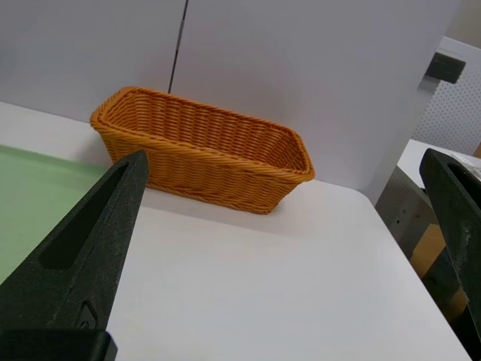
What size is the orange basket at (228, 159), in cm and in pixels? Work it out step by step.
True span ≈ 27.1 cm
Edge pixels: (90, 122), (307, 180)
Apparent span = sqrt((307 - 90)^2 + (180 - 122)^2) = 225 px
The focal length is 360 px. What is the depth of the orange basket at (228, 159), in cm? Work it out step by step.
Distance = focal length * true span / apparent span = 360 * 27.1 / 225 = 43.4 cm
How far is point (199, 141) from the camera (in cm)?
60.2
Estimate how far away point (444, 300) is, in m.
1.641
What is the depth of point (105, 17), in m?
0.537
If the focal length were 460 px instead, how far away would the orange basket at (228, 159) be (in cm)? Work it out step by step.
Distance = focal length * true span / apparent span = 460 * 27.1 / 225 = 55.4 cm
